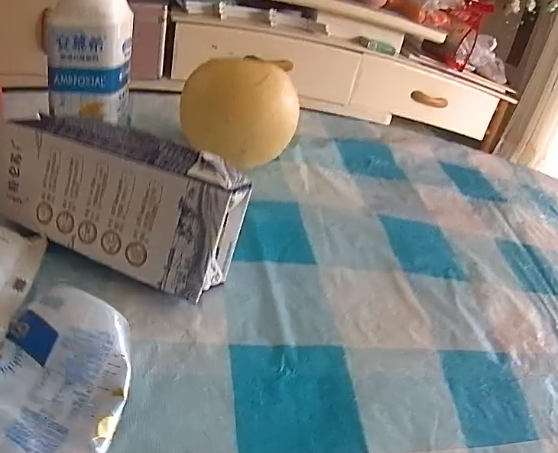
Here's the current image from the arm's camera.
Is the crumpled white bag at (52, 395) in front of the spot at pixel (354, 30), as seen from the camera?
Yes
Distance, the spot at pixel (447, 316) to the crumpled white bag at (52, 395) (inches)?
8.4
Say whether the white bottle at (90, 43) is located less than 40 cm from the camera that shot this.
Yes
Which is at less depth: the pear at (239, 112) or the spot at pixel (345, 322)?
spot at pixel (345, 322)
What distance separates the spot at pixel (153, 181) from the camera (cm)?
19.2
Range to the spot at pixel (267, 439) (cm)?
17.1
